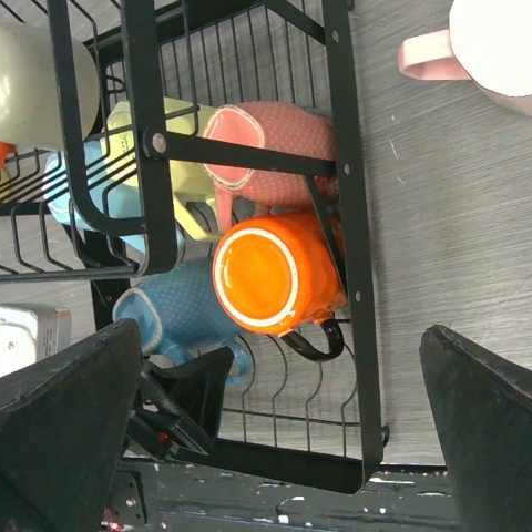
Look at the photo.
Q1. If the light blue mug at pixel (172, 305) slid a bit leftward in the camera's view, would the room between it and the gripper become larger or smaller?
A1. Larger.

Q2. In a photo editor, should I drag the orange cup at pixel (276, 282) right or left to bring it horizontally closer to the light blue mug?
A2. Left.

